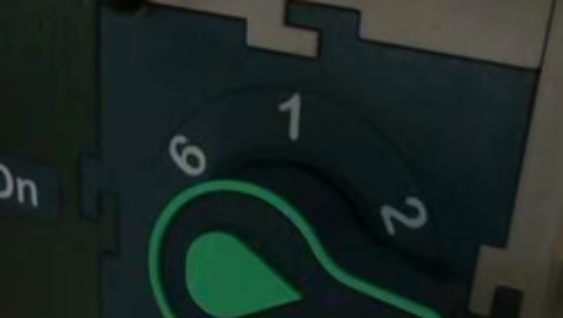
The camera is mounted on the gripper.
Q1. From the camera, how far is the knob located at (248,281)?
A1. 0.144 m

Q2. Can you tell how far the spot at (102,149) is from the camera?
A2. 0.180 m

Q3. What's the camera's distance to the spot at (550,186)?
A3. 0.133 m

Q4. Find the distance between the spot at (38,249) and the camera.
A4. 0.196 m

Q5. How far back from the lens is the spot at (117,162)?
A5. 0.179 m

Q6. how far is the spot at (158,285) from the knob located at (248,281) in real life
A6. 0.022 m

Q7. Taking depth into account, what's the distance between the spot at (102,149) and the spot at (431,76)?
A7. 0.083 m

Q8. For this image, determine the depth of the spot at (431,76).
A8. 0.140 m

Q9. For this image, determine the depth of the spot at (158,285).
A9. 0.154 m

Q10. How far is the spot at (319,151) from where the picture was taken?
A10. 0.154 m

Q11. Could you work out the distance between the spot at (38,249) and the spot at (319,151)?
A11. 0.086 m

